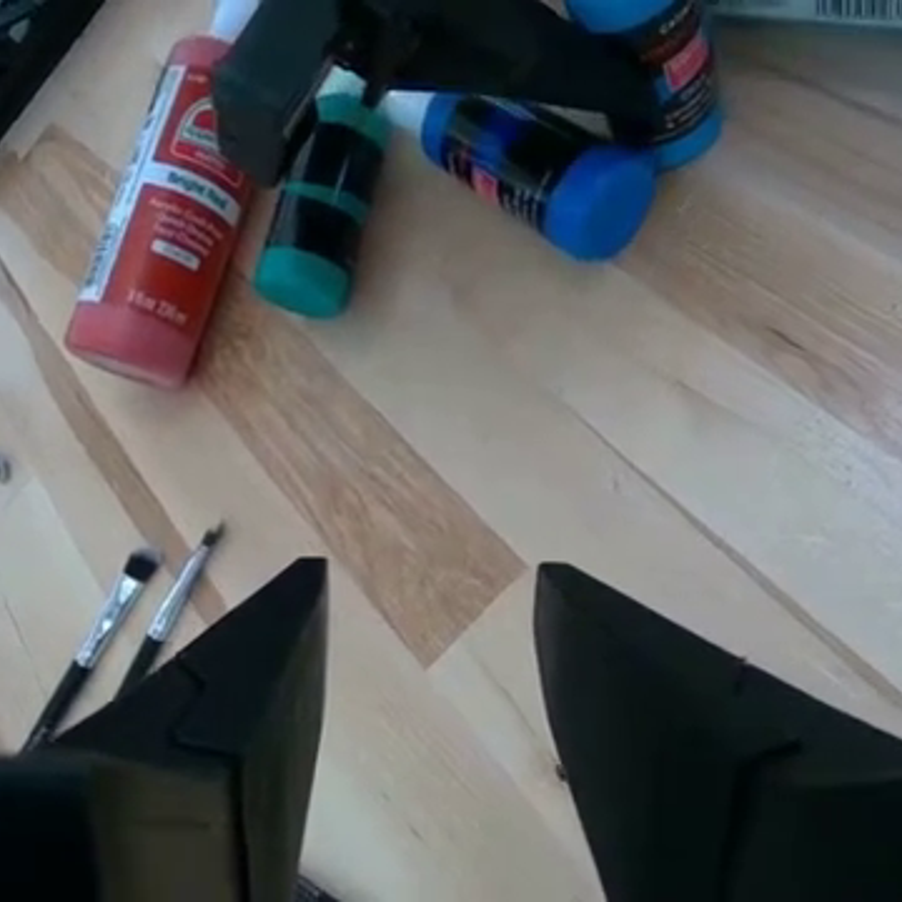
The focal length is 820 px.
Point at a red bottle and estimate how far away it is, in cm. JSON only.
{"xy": [164, 254], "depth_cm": 30.9}
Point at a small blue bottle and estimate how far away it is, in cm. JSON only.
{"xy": [565, 179], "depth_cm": 24.0}
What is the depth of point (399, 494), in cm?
27.6
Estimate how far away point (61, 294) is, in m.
0.40
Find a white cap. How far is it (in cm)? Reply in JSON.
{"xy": [402, 116], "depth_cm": 31.0}
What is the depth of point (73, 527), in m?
0.35
